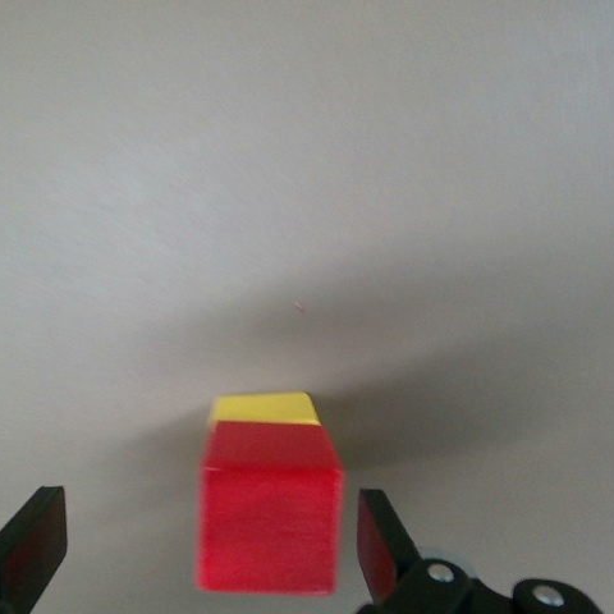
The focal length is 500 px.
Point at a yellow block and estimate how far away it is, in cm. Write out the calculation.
Position in the image: (265, 407)
Opposite edges: (211, 409), (313, 408)
Size in pixels = √((313 - 211)² + (409 - 408)²) = 102 px
Physical size ≈ 5.1 cm
Depth = focal length · physical size / size in pixels = 500 · 5.1 / 102 = 25.0 cm
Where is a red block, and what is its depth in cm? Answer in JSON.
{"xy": [269, 518], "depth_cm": 16.8}
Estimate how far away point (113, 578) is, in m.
0.284
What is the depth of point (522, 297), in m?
0.263
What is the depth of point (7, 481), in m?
0.278
